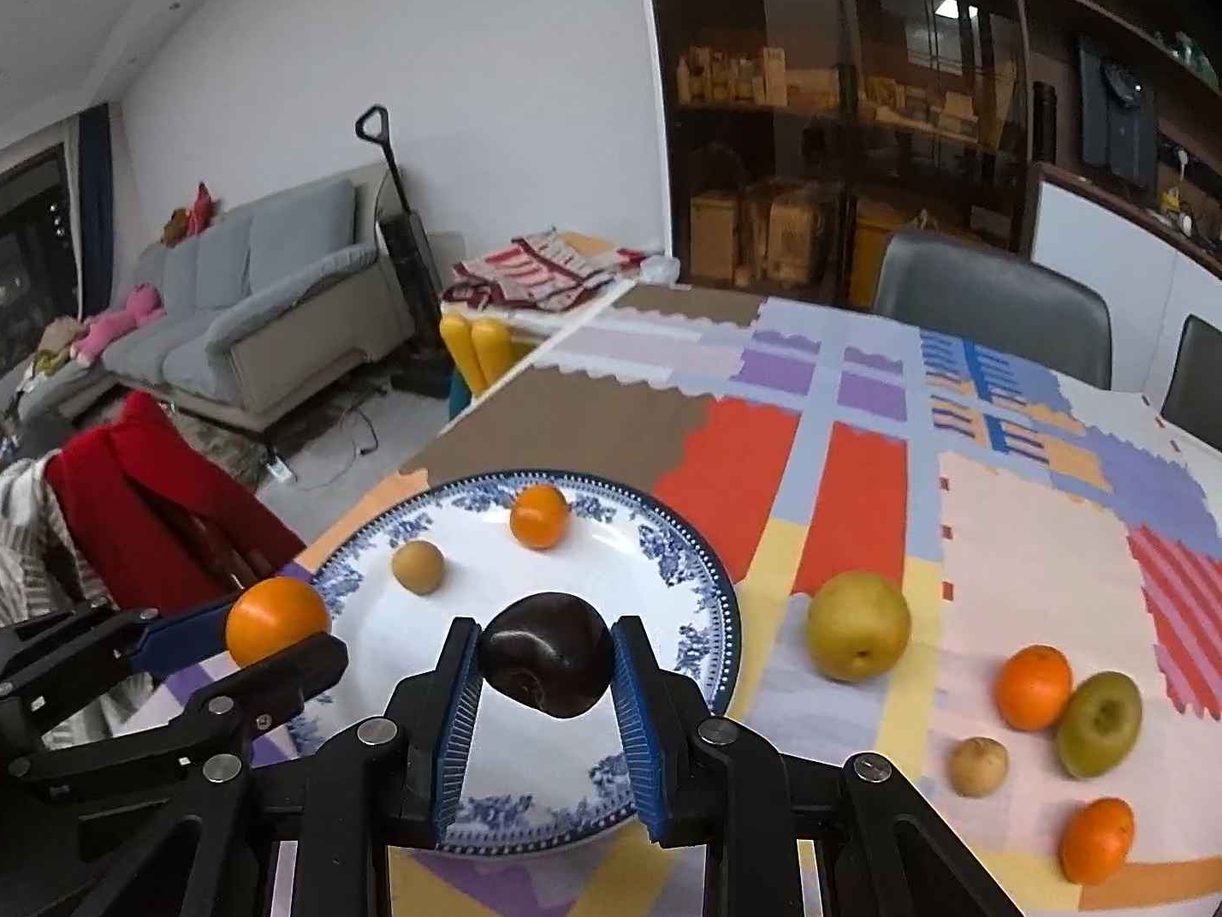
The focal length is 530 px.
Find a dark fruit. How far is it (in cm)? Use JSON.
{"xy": [546, 664], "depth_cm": 10.6}
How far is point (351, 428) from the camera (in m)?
1.892
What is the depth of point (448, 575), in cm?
27.8
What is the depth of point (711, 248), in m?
1.190
